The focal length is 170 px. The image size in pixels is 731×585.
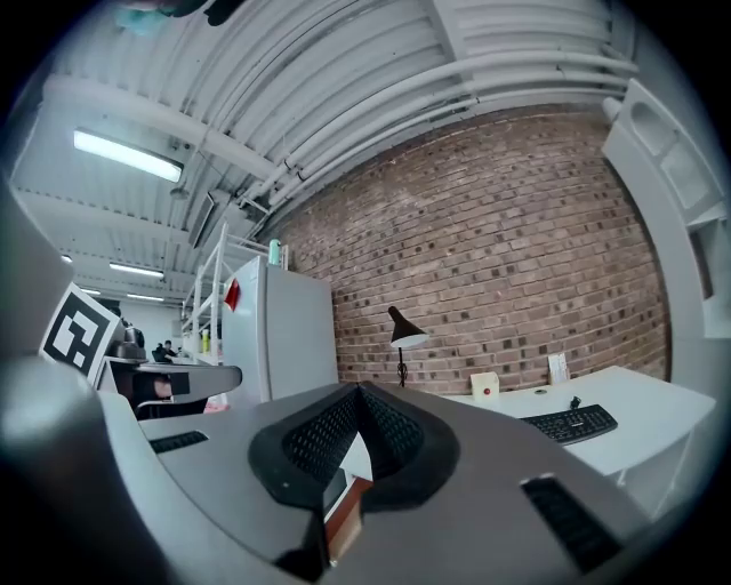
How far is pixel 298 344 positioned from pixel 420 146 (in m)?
1.529

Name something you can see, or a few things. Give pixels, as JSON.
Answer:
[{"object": "drawer", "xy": [348, 510]}]

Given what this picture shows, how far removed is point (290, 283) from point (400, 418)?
0.889 meters

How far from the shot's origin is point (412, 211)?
977 millimetres

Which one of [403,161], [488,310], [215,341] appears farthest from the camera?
[403,161]

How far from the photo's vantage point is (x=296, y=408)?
72 mm

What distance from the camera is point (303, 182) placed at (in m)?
1.299

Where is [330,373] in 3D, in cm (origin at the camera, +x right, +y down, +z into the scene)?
(-20.0, 45.9, 98.7)

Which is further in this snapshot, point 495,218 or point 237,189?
point 237,189

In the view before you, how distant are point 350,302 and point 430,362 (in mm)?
609

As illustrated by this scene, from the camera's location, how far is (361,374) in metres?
1.023

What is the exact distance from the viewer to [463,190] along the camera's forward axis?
2.716 ft

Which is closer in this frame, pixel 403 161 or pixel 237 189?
pixel 403 161

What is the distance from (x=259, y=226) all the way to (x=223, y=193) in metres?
0.554

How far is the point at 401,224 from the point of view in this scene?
1.007 meters

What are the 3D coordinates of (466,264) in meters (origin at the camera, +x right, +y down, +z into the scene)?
(0.522, -0.165, 0.797)

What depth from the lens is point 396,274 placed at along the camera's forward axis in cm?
98.8

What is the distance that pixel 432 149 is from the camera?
943 mm
